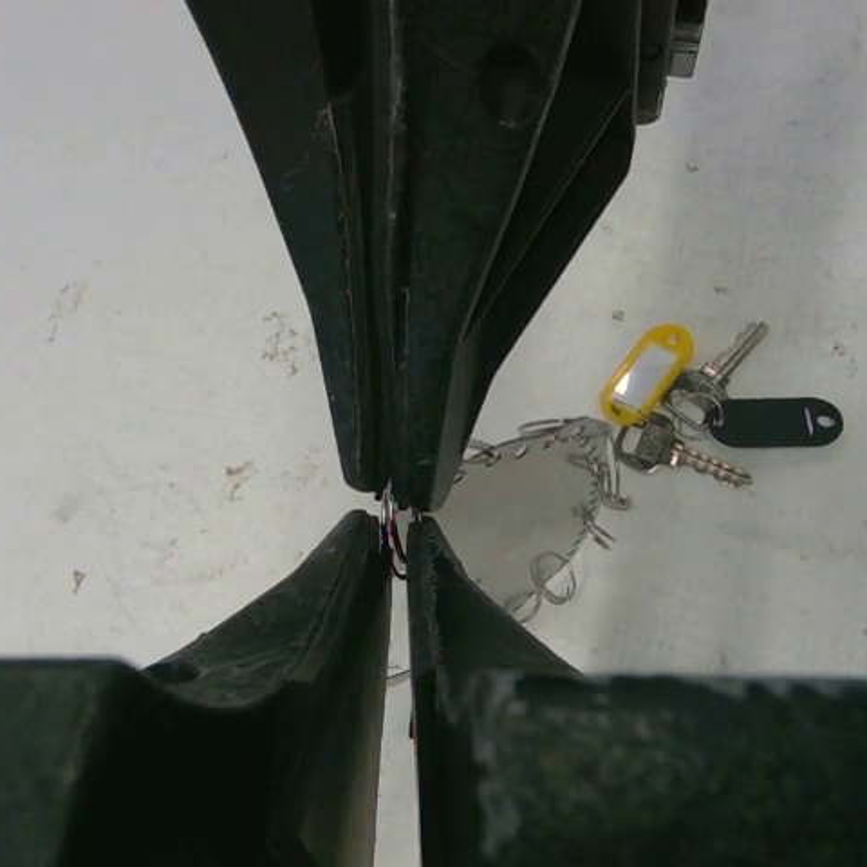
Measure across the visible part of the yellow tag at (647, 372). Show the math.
True span: about 4.9 cm
Endpoints: (612, 419), (682, 327)
Apparent span = sqrt((682 - 612)^2 + (419 - 327)^2) = 116 px
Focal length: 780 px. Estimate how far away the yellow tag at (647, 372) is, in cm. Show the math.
Distance = focal length * true span / apparent span = 780 * 4.9 / 116 = 32.9 cm
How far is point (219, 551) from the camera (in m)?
0.36
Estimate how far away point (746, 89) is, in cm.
35.1
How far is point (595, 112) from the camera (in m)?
0.12
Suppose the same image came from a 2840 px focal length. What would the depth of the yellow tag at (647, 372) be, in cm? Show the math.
Distance = focal length * true span / apparent span = 2840 * 4.9 / 116 = 120.0 cm
